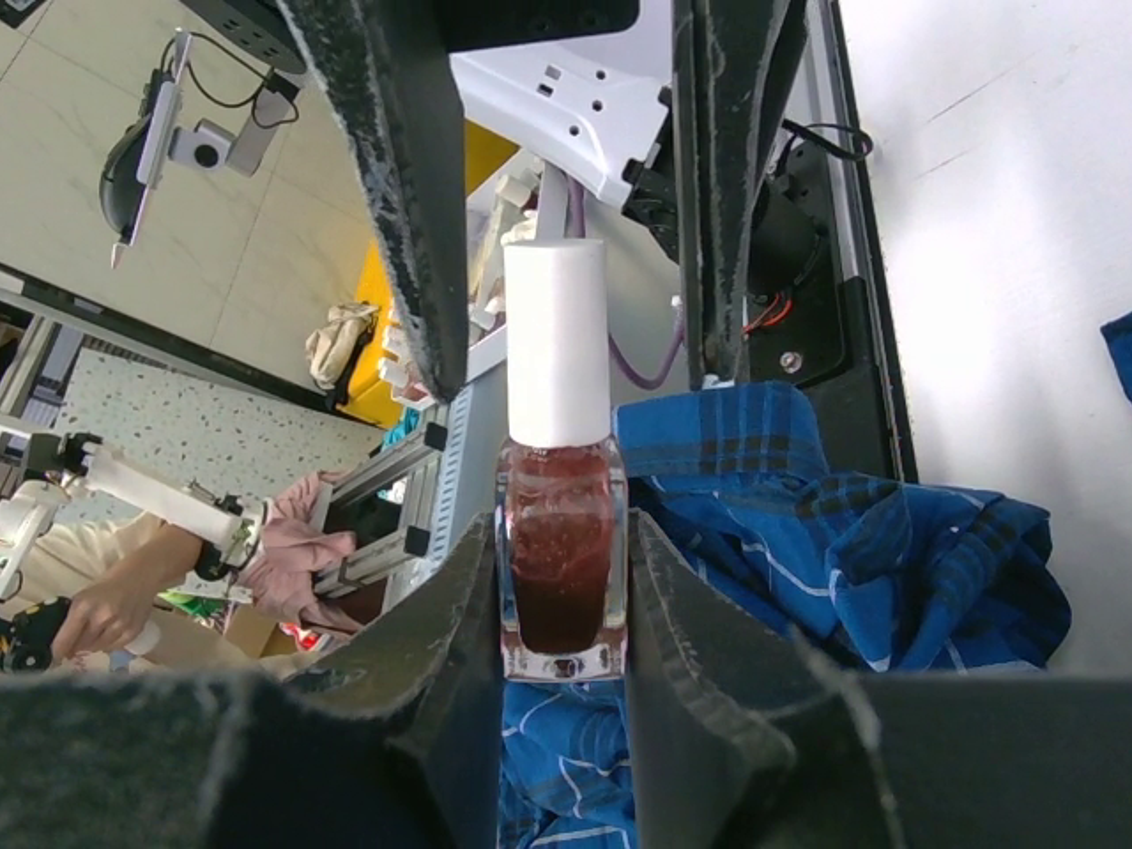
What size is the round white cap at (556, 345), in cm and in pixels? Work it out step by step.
Physical size ≈ 3.0 cm
Edges: (552, 241), (561, 446)
Apparent size = √((561 − 552)² + (446 − 241)²) = 205 px
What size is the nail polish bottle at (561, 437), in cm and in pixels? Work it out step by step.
Physical size ≈ 6.7 cm
Edges: (561, 241), (561, 680)
Apparent size = 680 − 241 = 439 px
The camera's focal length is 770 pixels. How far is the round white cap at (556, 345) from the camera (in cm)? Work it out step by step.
Depth = focal length × physical size ÷ apparent size = 770 × 3.0 ÷ 205 = 11.3 cm
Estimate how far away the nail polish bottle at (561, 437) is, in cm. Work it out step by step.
Depth = focal length × physical size ÷ apparent size = 770 × 6.7 ÷ 439 = 11.8 cm
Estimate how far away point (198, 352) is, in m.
2.447
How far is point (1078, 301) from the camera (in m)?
0.361
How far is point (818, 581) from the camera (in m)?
0.288
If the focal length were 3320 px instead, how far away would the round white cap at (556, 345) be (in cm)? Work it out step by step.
Depth = focal length × physical size ÷ apparent size = 3320 × 3.0 ÷ 205 = 48.6 cm
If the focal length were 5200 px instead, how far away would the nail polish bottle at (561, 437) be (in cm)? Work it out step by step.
Depth = focal length × physical size ÷ apparent size = 5200 × 6.7 ÷ 439 = 79.4 cm
